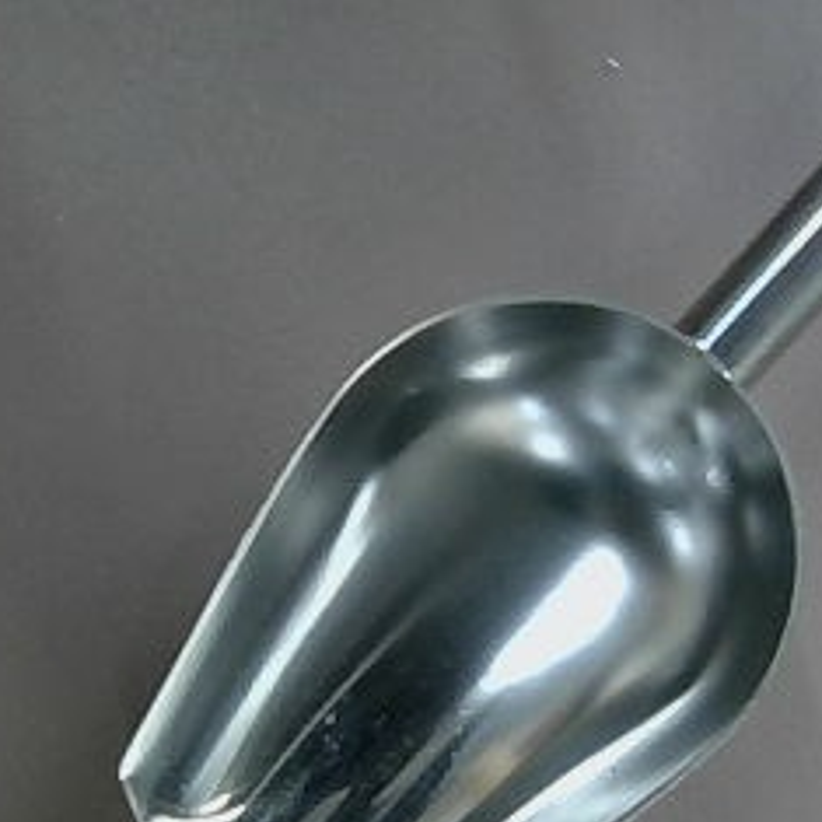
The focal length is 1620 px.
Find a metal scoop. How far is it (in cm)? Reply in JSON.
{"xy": [494, 606], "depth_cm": 31.1}
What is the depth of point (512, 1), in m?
0.350
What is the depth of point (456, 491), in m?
0.310
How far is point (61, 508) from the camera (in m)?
0.342
